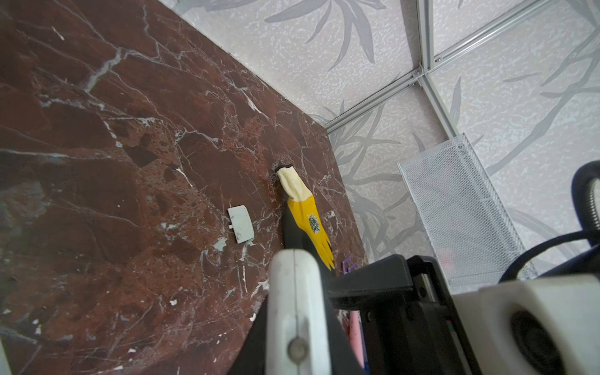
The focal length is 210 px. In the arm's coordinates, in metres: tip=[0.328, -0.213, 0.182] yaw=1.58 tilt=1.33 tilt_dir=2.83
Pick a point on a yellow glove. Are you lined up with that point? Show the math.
Yellow glove: at (301, 202)
Where the gripper would land if lowered straight down: (129, 342)
Offset right in the picture ≈ 0.181 m
Offset up in the picture ≈ 0.219 m
Picture right, in the arm's axes = (cos(yaw), sin(yaw)) = (cos(1.58), sin(1.58)) = (-0.009, 1.000)
Picture up, in the arm's axes = (-sin(yaw), cos(yaw)) = (-1.000, -0.009)
Move = offset right * picture right + offset up * picture up = 0.181 * (-0.009, 1.000) + 0.219 * (-1.000, -0.009) = (-0.221, 0.179) m
Target = tip + move = (0.328, -0.213) + (-0.221, 0.179) = (0.107, -0.034) m
Length of the move = sqrt((-0.221)^2 + 0.179^2) = 0.284 m
Lined up (within 0.02 m)? 0.284 >= 0.02, so no
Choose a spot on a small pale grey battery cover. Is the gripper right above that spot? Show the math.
Small pale grey battery cover: at (242, 228)
Where the gripper would land if lowered straight down: (129, 342)
Offset right in the picture ≈ 0.083 m
Offset up in the picture ≈ 0.133 m
Picture right, in the arm's axes = (cos(yaw), sin(yaw)) = (cos(1.58), sin(1.58)) = (-0.009, 1.000)
Picture up, in the arm's axes = (-sin(yaw), cos(yaw)) = (-1.000, -0.009)
Move = offset right * picture right + offset up * picture up = 0.083 * (-0.009, 1.000) + 0.133 * (-1.000, -0.009) = (-0.134, 0.082) m
Target = tip + move = (0.328, -0.213) + (-0.134, 0.082) = (0.194, -0.131) m
Length of the move = sqrt((-0.134)^2 + 0.082^2) = 0.157 m
Lined up (within 0.02 m)? 0.157 >= 0.02, so no
